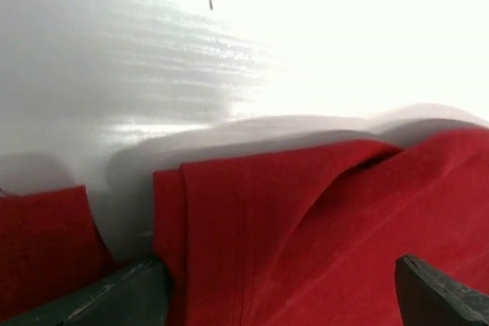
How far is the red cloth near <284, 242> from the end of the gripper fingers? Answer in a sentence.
It measures 14 millimeters.
